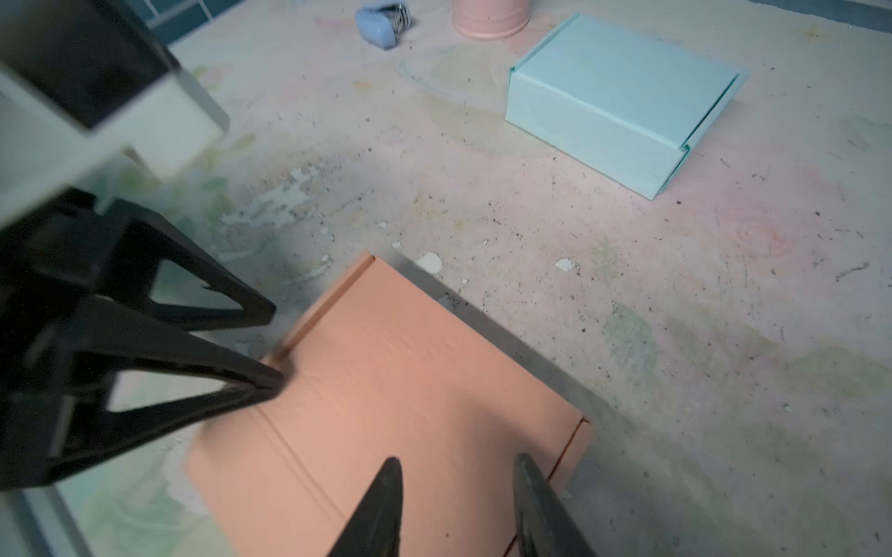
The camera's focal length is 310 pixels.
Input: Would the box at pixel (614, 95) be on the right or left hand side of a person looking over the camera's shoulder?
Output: Right
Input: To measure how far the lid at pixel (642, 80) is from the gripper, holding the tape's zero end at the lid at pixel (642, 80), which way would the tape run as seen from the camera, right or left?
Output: Left
